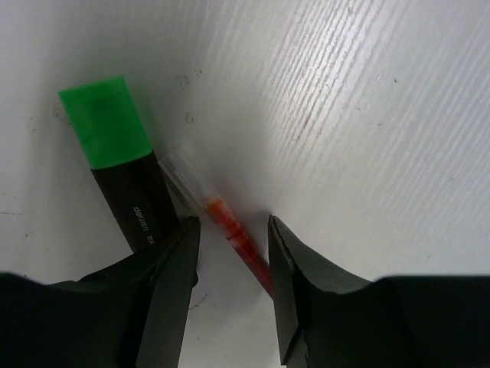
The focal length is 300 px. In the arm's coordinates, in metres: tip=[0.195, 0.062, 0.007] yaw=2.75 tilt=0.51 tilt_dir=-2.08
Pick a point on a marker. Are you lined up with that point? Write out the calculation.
Marker: at (101, 111)
Going straight down, the gripper lands at: (232, 221)
Offset right in the image: about -0.050 m
Offset up in the image: about 0.055 m
Image right, in the arm's axes = (cos(yaw), sin(yaw)) = (cos(2.75), sin(2.75)) = (-0.924, 0.382)
Image up, in the arm's axes = (-sin(yaw), cos(yaw)) = (-0.382, -0.924)
Move = offset right * image right + offset up * image up = -0.050 * (-0.924, 0.382) + 0.055 * (-0.382, -0.924) = (0.025, -0.070) m
Goal = tip + move = (0.195, 0.062) + (0.025, -0.070) = (0.220, -0.008) m
Length of the move = sqrt(0.025^2 + (-0.070)^2) = 0.074 m
Lined up (within 0.02 m)? 0.074 >= 0.02, so no
